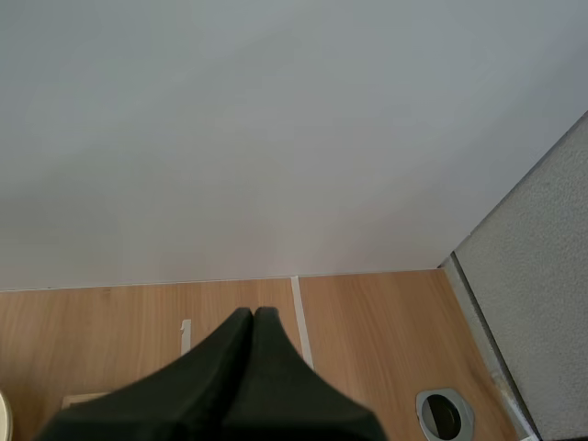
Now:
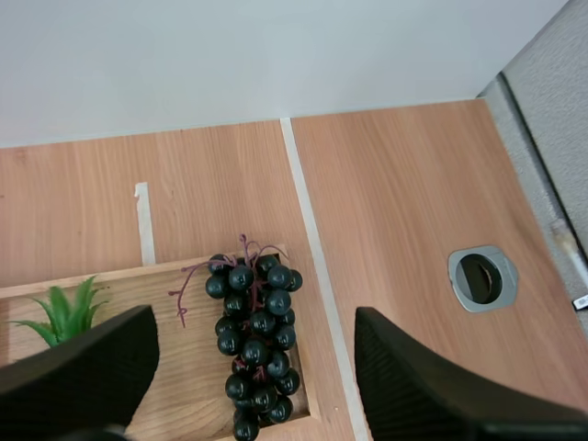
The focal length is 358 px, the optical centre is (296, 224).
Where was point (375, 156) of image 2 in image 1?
[360, 310]
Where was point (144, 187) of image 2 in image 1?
[188, 323]
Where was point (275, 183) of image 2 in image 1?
[283, 326]
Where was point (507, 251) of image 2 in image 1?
[464, 394]
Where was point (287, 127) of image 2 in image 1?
[295, 283]
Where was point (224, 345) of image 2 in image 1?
out of view
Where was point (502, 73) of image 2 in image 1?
[454, 253]
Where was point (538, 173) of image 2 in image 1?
[484, 331]
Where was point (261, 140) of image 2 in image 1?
[276, 292]
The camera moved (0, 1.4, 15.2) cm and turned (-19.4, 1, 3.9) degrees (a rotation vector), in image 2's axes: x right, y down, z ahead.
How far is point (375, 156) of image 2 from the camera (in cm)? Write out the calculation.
Match in image 1: (360, 310)
Lens distortion: small
Without the rotation = (360, 310) rotated by (19.4, -1, -3.9) degrees = (354, 183)
Parallax in y = 183 - 156 = 27 px
Pixels from centre = 183 - 224 = -41 px
Depth = (focal length * move down - pixels from centre * move ahead) / parallax = (358 * 1.4 - (-41) * 15.2) / 27 = (501.2 - (-623.2)) / 27 = 1124.4 / 27 = 41.6 cm
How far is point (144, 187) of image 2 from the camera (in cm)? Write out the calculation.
Match in image 1: (188, 323)
Lens distortion: small
Without the rotation = (188, 323) rotated by (19.4, -1, -3.9) degrees = (188, 207)
Parallax in x = 188 - 144 = 44 px
Pixels from centre = 188 - 296 = -108 px
Depth = (focal length * move right - pixels from centre * move ahead) / parallax = (358 * 0 - (-108) * 15.2) / 44 = (0 - (-1641.6)) / 44 = 1641.6 / 44 = 37.3 cm
